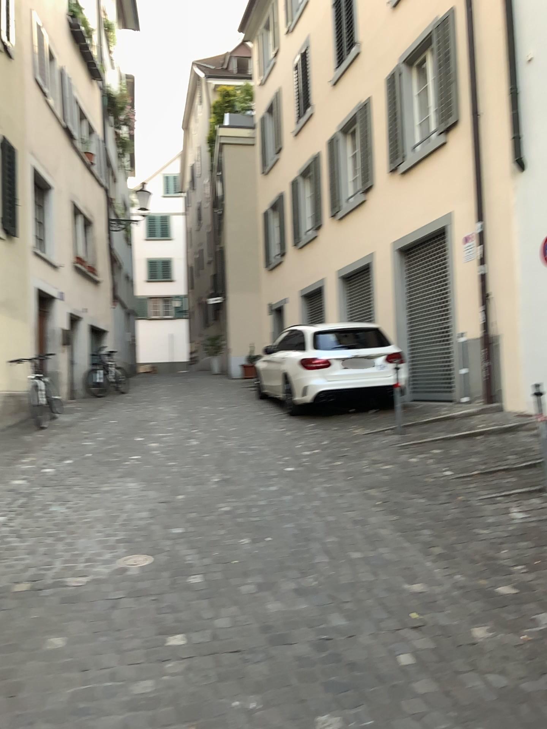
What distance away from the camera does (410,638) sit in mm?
2609

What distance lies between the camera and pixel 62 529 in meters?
4.00

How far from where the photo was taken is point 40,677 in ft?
7.75

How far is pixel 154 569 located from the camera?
3.36 m

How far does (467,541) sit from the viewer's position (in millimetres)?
3754

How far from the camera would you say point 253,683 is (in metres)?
2.30

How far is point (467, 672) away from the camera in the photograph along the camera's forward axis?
2.36 m

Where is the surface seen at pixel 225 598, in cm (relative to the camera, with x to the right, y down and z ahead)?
(-24, 116, 301)

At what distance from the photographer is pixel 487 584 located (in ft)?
10.3

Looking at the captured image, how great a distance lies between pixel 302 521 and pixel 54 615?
71.0 inches

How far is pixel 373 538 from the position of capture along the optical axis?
3824mm

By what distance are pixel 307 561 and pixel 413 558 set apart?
1.99ft

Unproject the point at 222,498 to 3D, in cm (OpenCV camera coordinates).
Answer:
(-41, 105, 472)

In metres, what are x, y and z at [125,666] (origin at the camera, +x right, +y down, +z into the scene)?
(-0.60, 1.21, 2.43)
